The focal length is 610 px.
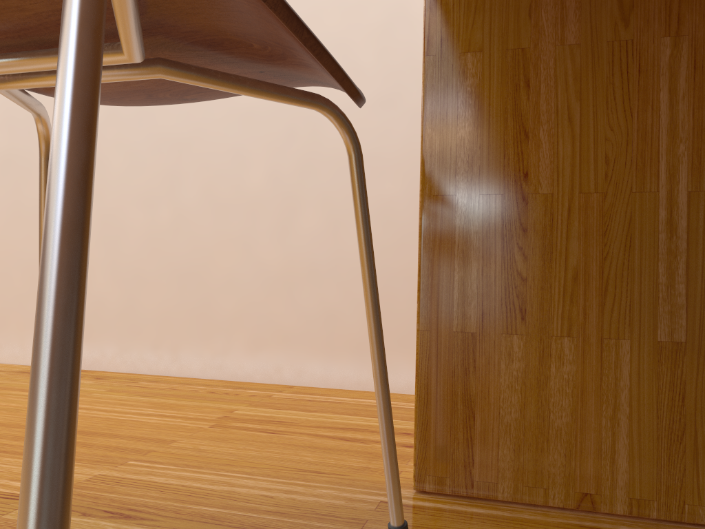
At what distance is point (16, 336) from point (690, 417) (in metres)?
1.47

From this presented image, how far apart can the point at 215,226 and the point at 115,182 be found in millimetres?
286

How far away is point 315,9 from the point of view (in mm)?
1319

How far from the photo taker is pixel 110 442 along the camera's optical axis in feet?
2.64

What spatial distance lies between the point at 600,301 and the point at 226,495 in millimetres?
419

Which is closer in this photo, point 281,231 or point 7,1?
point 7,1

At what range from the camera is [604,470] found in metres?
0.59

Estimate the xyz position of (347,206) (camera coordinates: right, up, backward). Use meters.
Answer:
(-0.01, 0.12, -1.28)

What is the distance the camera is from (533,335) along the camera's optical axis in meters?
0.61

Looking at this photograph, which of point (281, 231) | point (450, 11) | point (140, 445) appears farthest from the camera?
point (281, 231)

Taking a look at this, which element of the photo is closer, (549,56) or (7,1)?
(7,1)

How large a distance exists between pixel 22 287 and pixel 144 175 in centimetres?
43

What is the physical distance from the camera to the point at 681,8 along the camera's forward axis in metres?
0.59

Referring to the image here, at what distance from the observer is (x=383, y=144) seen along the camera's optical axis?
1264mm

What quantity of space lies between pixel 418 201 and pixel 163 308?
2.06 ft

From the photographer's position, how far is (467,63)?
64 centimetres

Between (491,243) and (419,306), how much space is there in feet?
0.33

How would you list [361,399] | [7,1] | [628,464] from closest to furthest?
[7,1] → [628,464] → [361,399]

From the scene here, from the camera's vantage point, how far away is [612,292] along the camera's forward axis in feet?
1.95

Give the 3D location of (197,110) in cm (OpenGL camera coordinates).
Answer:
(-35, 35, -139)

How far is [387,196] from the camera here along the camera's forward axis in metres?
1.26

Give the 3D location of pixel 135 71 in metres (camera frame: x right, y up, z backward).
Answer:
(-0.13, 0.12, -0.37)
